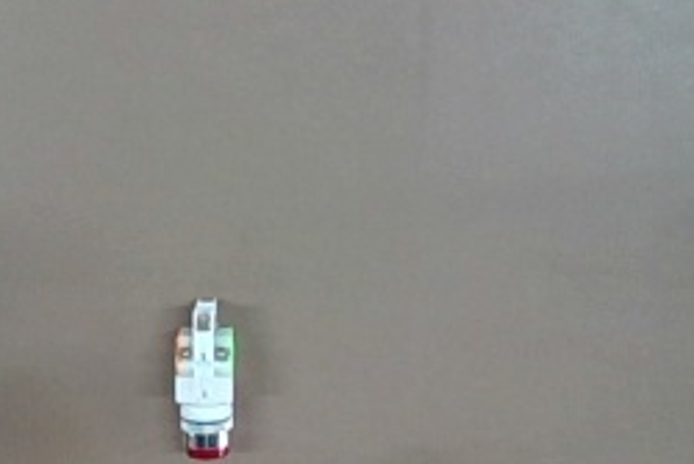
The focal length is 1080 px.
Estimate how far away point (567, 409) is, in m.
0.596
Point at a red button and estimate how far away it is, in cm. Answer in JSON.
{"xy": [206, 379], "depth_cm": 56.0}
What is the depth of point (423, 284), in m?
0.589
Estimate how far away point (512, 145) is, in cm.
58.0
